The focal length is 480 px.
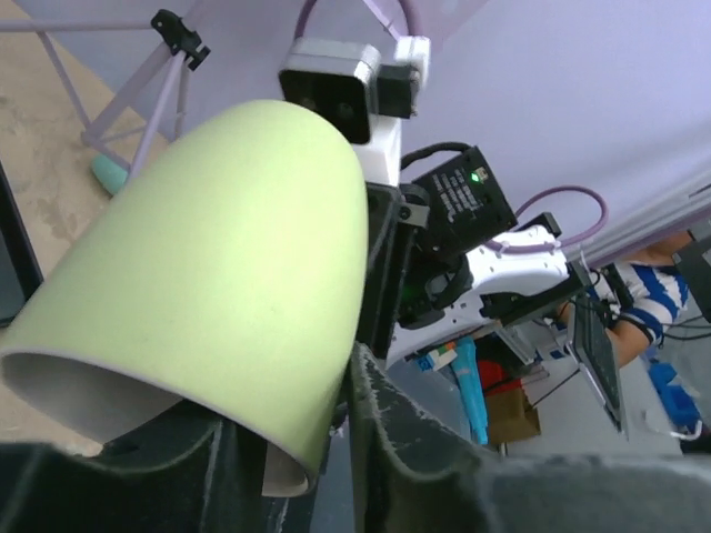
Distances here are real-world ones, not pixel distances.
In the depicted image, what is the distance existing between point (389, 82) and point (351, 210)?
0.329ft

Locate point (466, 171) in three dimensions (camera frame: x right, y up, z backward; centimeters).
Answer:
(6.6, 5.7, -29.2)

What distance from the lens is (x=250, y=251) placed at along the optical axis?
0.103m

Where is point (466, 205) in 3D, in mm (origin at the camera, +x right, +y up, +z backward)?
(67, 37, -293)

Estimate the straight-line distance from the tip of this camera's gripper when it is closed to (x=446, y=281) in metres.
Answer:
0.232

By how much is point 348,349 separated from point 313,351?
18 mm

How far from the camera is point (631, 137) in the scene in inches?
30.49

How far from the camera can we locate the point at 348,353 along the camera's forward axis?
0.122 meters

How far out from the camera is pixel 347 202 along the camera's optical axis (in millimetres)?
135

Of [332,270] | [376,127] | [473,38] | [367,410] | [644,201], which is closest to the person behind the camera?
[367,410]

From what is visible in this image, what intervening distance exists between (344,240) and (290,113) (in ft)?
0.142

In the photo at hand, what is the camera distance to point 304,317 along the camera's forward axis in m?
0.106

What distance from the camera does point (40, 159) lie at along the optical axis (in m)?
0.607

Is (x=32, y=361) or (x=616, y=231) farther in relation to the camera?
(x=616, y=231)

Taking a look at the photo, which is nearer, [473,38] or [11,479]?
[11,479]

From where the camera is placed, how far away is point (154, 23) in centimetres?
55.2

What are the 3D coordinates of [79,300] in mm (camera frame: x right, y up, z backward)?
(-54, -7, -90)

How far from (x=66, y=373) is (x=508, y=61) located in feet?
2.450

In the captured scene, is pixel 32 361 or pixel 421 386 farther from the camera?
pixel 421 386

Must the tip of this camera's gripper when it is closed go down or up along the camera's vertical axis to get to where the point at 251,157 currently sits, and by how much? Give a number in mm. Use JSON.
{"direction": "up", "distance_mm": 53}

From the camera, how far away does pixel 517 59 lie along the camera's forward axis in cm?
71.4

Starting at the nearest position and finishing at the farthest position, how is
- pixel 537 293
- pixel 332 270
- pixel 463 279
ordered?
pixel 332 270 < pixel 463 279 < pixel 537 293

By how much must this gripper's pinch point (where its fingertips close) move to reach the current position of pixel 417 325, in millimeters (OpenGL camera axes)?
(64, -22, -241)

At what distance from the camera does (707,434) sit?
2.490m

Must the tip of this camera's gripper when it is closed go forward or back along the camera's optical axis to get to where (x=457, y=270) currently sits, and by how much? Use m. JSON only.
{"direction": "forward", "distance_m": 0.218}

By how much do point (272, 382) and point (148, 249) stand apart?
0.125 feet

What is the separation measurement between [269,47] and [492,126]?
0.373m
